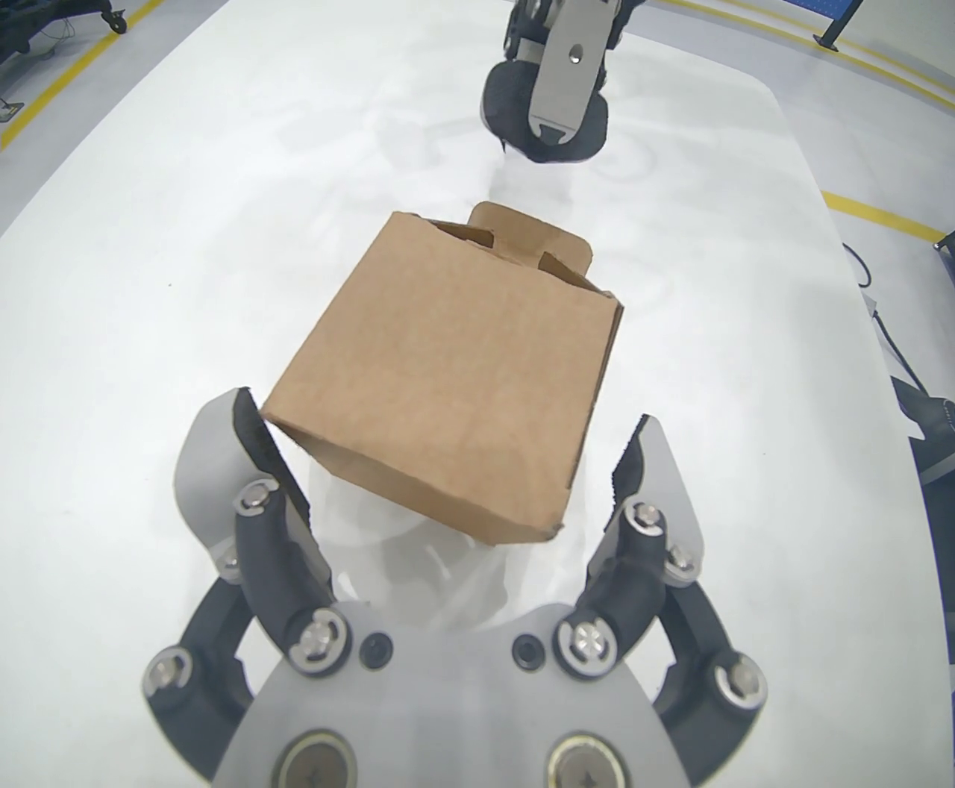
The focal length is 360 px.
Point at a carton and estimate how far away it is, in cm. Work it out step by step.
Pixel: (446, 389)
Edges: (333, 300), (590, 417)
Span in the image = √((590 − 333)² + (417 − 300)²) = 282 px
Physical span ≈ 8.1 cm
Distance from the camera = focal length × physical span / span in the image = 360 × 8.1 / 282 = 10.3 cm
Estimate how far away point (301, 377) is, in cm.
9.4
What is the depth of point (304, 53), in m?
0.288
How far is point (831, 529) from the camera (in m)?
0.178
